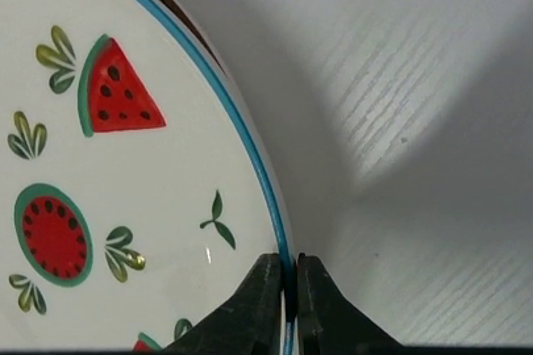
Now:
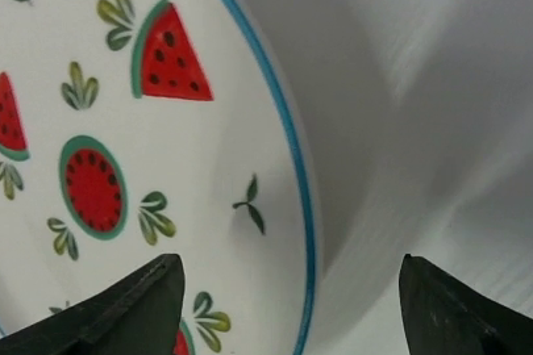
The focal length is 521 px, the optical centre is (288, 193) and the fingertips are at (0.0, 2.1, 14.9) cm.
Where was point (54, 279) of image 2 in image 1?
[23, 338]
